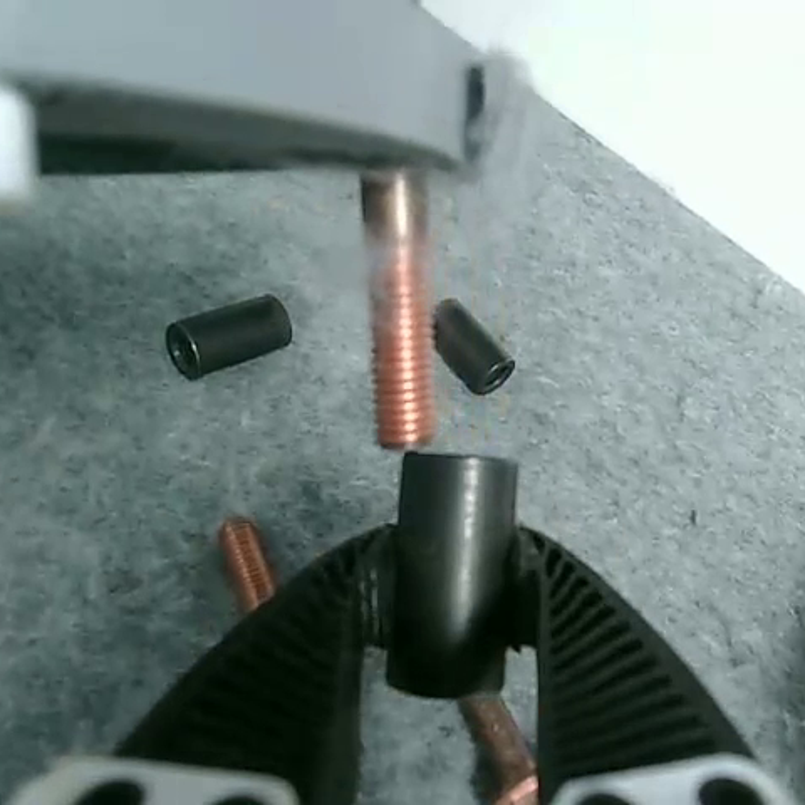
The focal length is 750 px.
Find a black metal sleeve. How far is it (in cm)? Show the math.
Pixel: (215, 339)
Edges: (170, 356), (286, 313)
Size in the image = √((286 − 170)² + (356 − 313)²) = 124 px
Actual size ≈ 3.7 cm
Distance from the camera = focal length × actual size ÷ size in the image = 750 × 3.7 ÷ 124 = 22.4 cm
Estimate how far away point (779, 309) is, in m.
0.403
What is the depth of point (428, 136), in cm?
8.7
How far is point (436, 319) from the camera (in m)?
0.273
